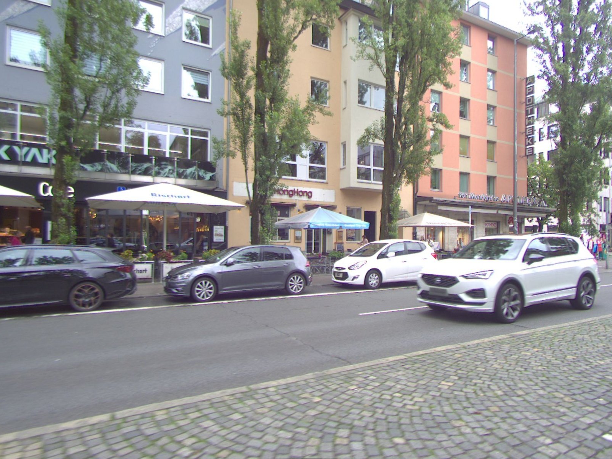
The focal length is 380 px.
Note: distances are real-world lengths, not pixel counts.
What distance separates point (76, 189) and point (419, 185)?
2171 cm

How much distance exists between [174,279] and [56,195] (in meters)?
6.30

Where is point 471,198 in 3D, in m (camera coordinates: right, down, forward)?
(12.39, -2.26, 27.99)

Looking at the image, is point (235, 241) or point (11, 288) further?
point (235, 241)

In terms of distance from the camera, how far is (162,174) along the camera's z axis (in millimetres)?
18142

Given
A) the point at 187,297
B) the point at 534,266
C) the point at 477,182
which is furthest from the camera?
the point at 477,182

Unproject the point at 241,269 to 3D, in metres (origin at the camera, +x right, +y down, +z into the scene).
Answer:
(-1.72, 1.05, 10.17)

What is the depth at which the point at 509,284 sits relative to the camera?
696 cm

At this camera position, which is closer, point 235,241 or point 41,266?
point 41,266

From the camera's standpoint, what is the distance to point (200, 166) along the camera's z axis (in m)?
19.1

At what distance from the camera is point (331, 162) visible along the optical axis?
80.0 feet

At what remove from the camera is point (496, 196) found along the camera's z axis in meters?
31.9

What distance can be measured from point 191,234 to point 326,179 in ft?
30.3

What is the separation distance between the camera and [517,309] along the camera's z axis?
22.9 ft

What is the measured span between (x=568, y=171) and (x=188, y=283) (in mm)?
28433

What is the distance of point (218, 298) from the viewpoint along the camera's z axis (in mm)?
9801

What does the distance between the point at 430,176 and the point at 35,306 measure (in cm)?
2641

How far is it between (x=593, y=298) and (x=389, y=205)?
37.5ft

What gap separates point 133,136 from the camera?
75.5 ft

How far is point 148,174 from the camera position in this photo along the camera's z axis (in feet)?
58.5

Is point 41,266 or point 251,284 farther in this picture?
point 251,284

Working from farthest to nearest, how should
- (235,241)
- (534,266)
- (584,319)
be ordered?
(235,241)
(534,266)
(584,319)

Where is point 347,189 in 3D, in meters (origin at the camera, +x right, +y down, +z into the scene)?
(2.73, -2.53, 24.90)
